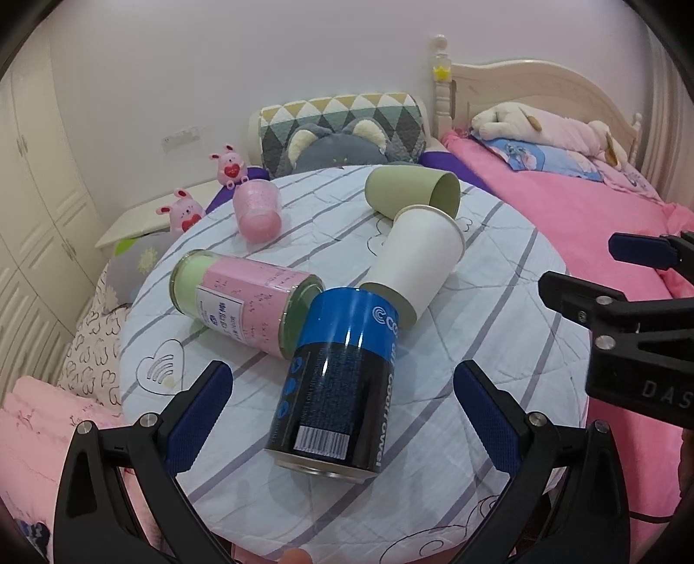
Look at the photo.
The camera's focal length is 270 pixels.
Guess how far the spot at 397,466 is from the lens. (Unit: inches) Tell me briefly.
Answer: The depth at the spot at 397,466 is 5.3 inches.
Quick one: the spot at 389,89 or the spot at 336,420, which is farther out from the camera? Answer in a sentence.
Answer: Checking the spot at 336,420 against the spot at 389,89, the farther from the camera turns out to be the spot at 389,89.
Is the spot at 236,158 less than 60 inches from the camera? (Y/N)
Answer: Y
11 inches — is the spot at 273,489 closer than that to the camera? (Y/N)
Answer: Y
